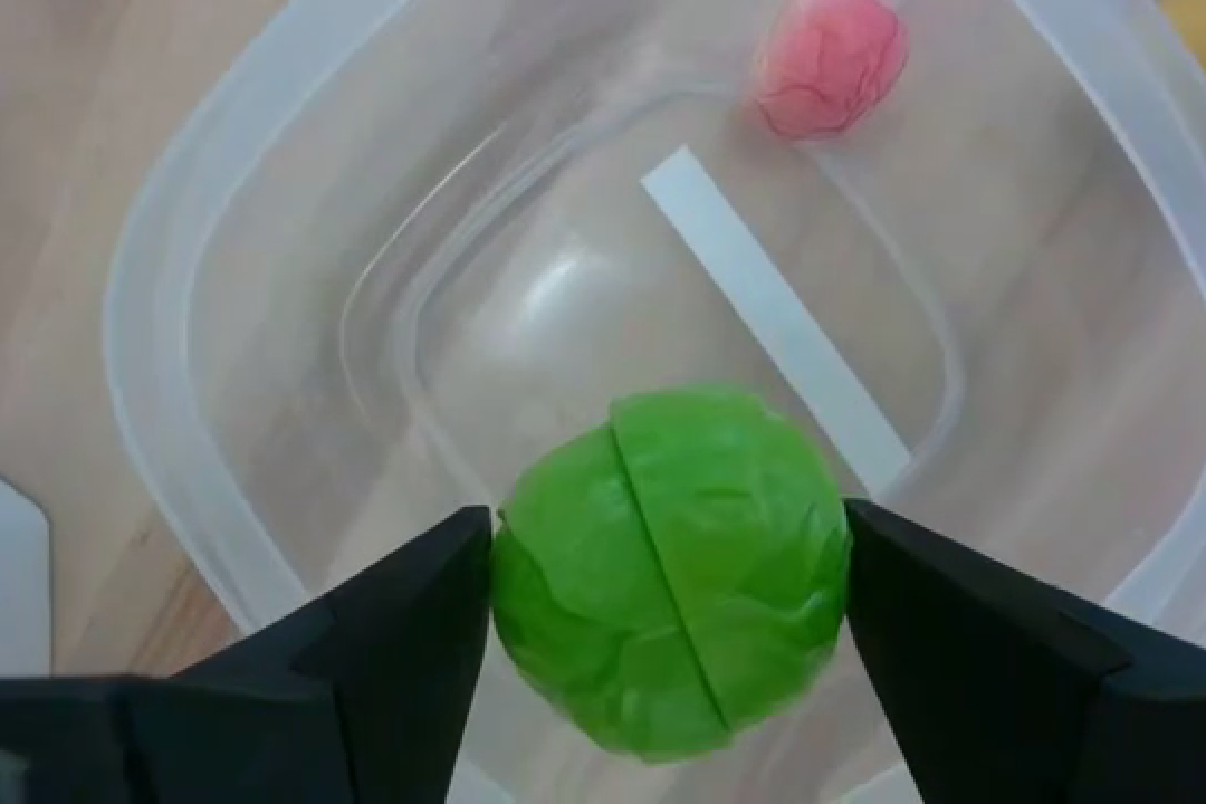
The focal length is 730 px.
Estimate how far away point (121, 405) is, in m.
0.169
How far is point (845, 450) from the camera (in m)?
0.158
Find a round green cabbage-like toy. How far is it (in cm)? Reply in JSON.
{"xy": [668, 568], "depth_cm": 8.3}
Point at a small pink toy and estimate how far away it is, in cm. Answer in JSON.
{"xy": [834, 63], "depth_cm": 13.2}
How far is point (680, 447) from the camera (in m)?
0.090
